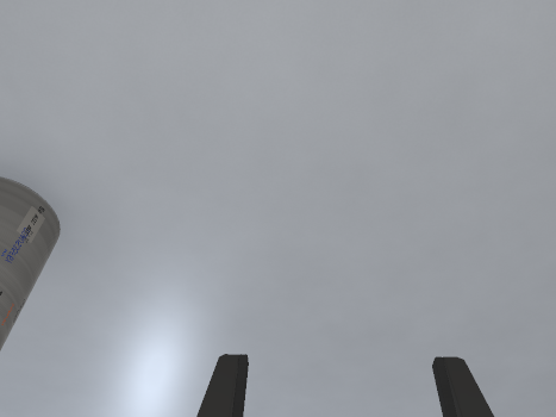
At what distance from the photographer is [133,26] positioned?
0.610ft

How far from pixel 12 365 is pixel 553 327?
14.37 inches

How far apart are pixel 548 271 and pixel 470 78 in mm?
137

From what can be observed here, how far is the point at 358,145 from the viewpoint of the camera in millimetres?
217

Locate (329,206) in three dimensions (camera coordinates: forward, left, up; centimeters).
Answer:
(24.1, -2.6, 0.1)

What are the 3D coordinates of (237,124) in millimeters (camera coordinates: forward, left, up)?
(212, 17, 36)

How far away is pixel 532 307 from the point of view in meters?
0.290

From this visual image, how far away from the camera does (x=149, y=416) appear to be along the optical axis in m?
0.389

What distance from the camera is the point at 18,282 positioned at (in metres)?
0.210

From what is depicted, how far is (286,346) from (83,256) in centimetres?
14.0

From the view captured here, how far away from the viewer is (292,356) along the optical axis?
12.96 inches

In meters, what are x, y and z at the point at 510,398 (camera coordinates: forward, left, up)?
(0.362, -0.178, -0.146)

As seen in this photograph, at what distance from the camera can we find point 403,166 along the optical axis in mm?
224

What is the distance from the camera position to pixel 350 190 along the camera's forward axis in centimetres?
23.4

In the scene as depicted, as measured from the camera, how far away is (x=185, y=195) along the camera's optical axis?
0.784 feet
